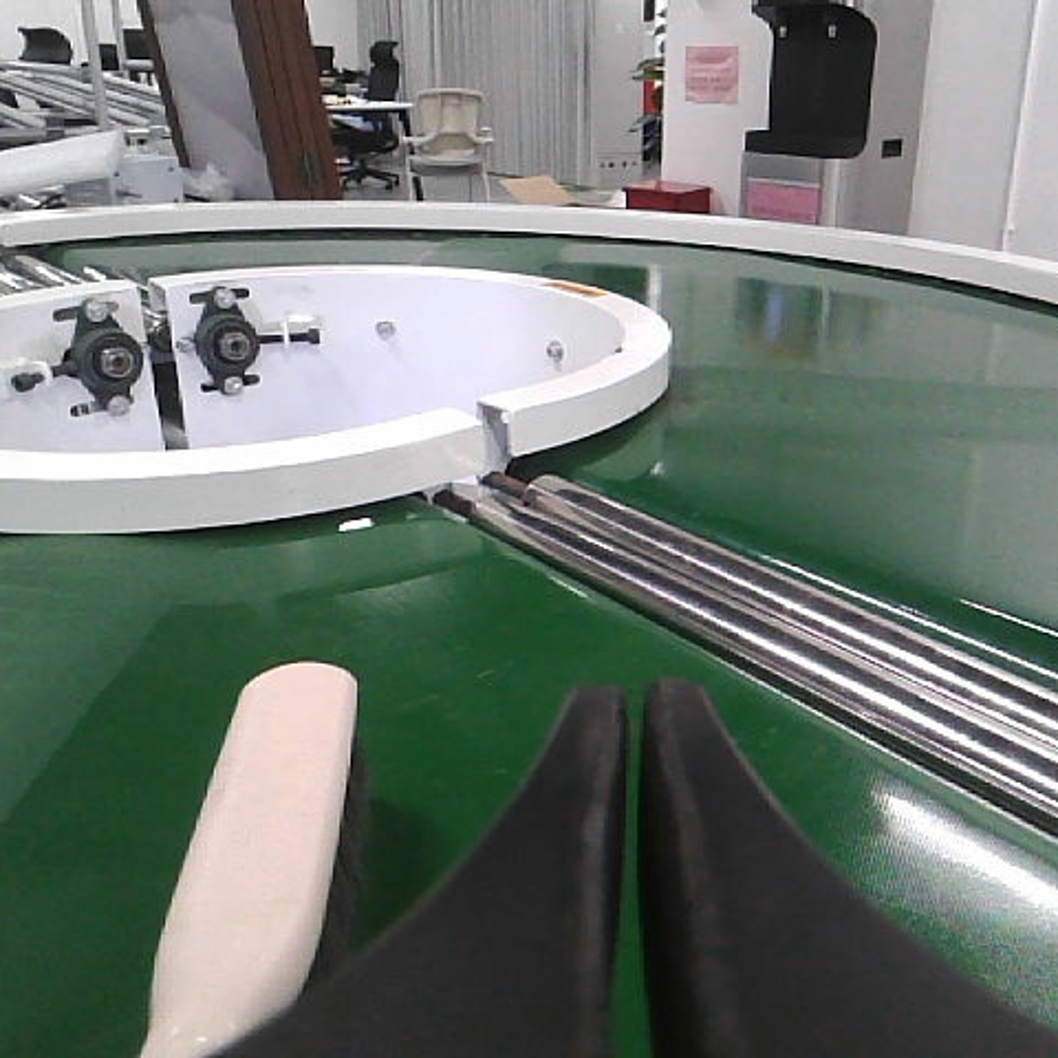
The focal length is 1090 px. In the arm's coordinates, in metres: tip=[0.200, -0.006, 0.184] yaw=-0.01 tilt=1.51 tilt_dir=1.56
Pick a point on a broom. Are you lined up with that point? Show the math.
Broom: pixel (258, 849)
Where the gripper would land if lowered vertically: below the picture
Error right in the picture ≈ -0.088 m
Error up in the picture ≈ 0.116 m
Picture right, in the arm's axes = (cos(yaw), sin(yaw)) = (cos(-0.01), sin(-0.01)) = (1.000, -0.010)
Picture up, in the arm's axes = (-sin(yaw), cos(yaw)) = (0.010, 1.000)
Move = error right × picture right + error up × picture up = -0.088 × (1.000, -0.010) + 0.116 × (0.010, 1.000) = (-0.087, 0.117) m
Goal = tip + move = (0.200, -0.006) + (-0.087, 0.117) = (0.113, 0.111) m
Distance to move = √((-0.087)² + 0.117²) = 0.146 m
Lined up (within 0.02 m)? 0.146 ≥ 0.02, so no
